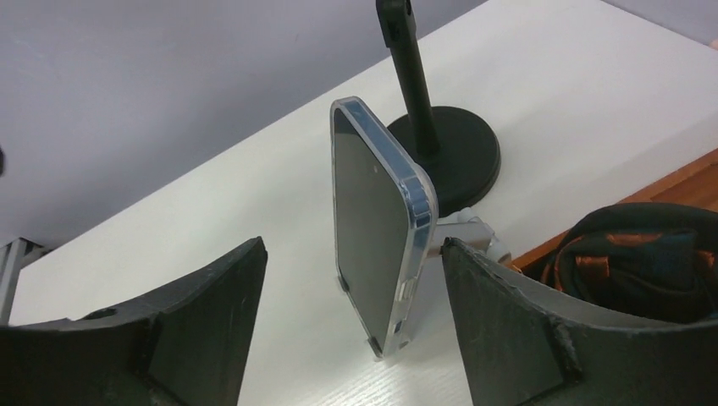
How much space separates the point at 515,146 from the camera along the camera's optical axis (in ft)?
0.994

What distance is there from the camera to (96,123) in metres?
0.410

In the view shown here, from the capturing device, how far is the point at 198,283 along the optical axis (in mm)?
95

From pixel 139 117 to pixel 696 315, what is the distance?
0.502 meters

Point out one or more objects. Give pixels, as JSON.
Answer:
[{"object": "small silver phone stand", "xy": [464, 236]}]

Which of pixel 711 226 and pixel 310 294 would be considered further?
pixel 310 294

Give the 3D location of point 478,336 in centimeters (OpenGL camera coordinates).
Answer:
(3.6, -3.9, -10.7)

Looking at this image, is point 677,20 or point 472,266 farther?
point 677,20

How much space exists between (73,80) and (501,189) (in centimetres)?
42.9

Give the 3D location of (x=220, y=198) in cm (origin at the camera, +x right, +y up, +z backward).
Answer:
(-14.3, 0.6, -38.4)

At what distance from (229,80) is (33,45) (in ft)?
0.582

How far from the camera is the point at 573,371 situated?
61mm

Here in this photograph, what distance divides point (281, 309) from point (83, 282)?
0.810 feet

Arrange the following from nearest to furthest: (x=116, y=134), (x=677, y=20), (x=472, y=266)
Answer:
(x=472, y=266) < (x=677, y=20) < (x=116, y=134)

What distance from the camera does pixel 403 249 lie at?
13.7cm

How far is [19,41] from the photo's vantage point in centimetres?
33.4

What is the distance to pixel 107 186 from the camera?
1.531ft

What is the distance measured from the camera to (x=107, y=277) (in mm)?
374
